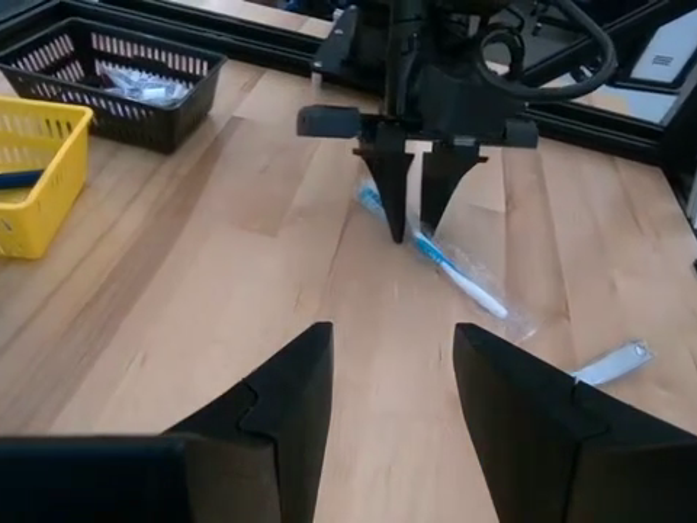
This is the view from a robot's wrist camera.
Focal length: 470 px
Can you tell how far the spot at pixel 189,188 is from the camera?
Maybe 0.383 m.
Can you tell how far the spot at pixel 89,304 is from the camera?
Maybe 0.293 m.
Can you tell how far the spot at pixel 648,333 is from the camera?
Maybe 0.351 m.
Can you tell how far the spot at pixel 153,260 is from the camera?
Maybe 0.325 m.
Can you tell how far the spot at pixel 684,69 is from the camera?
Maybe 2.401 m.
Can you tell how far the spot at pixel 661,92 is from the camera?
Maybe 2.477 m.
